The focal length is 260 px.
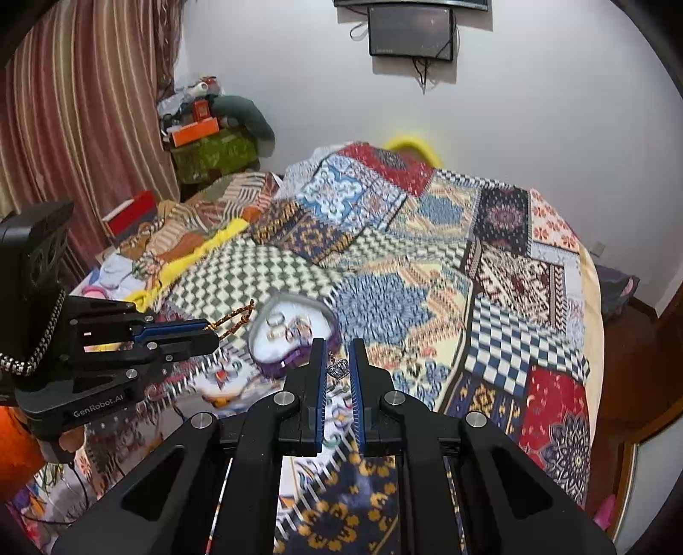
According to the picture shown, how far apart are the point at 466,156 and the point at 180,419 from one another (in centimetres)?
143.4

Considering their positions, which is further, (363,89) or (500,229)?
(363,89)

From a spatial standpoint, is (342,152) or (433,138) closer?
(342,152)

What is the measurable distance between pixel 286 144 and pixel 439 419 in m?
1.776

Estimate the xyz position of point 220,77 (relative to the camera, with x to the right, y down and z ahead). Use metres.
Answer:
(-0.808, -1.465, 1.338)

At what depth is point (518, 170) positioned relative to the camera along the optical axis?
0.981 m

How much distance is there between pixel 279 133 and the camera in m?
1.499

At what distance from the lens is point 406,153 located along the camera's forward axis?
1.225 meters

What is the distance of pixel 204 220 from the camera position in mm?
931

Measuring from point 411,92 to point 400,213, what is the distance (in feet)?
3.018

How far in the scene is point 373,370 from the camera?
0.315ft

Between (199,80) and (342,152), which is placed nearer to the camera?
(342,152)

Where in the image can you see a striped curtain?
[86, 107]

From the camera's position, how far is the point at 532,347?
245 mm

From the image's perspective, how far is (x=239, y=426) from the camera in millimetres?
67

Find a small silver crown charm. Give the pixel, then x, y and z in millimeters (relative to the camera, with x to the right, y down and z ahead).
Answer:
(340,367), at (7, 87, 260)

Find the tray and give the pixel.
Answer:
(295,361)

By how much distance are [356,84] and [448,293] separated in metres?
1.307

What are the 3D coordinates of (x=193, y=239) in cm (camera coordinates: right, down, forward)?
(-45.8, -14.1, 77.3)

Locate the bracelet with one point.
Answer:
[233, 319]

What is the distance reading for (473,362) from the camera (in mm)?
230
